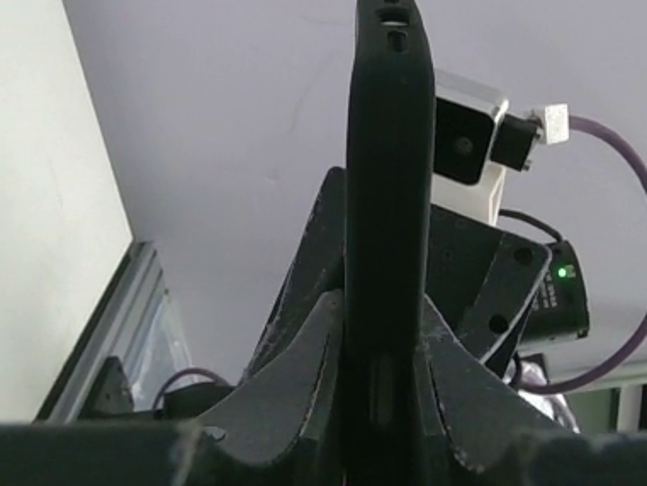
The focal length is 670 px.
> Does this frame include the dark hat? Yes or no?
no
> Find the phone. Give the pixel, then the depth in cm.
x=393, y=150, 9.0 centimetres
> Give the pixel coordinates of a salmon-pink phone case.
I can't see the salmon-pink phone case here.
